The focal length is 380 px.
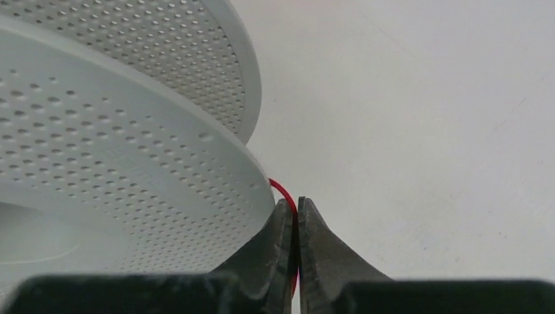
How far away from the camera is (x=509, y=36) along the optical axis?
0.394 m

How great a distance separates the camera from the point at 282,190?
12.51 inches

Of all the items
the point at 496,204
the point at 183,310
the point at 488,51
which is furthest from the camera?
the point at 488,51

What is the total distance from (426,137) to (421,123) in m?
0.015

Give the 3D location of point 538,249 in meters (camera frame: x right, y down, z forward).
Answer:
(0.220, 0.078, 0.306)

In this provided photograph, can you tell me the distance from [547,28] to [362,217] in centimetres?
30.9

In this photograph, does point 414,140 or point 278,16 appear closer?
point 414,140

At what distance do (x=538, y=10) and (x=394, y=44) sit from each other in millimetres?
181

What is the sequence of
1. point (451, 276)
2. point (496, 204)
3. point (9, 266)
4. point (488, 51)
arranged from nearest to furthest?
point (9, 266), point (451, 276), point (496, 204), point (488, 51)

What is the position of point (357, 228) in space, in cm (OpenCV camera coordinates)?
(6.6, 5.9, 31.2)

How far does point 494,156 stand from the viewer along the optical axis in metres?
0.339

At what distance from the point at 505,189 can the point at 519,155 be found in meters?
0.040

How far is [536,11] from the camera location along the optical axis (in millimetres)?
410

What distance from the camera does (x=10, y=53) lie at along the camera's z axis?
7.5 centimetres

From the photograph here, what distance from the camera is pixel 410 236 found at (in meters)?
0.309

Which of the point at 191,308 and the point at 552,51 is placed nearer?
the point at 191,308

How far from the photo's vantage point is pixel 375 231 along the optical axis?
311 mm

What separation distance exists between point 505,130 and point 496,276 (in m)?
0.139

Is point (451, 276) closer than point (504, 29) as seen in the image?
Yes

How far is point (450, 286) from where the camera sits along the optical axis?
3.0 cm

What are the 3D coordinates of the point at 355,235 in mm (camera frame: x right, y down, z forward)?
(64, 64, 309)

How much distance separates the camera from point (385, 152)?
0.340 metres

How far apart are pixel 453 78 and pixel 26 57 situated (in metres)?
0.378
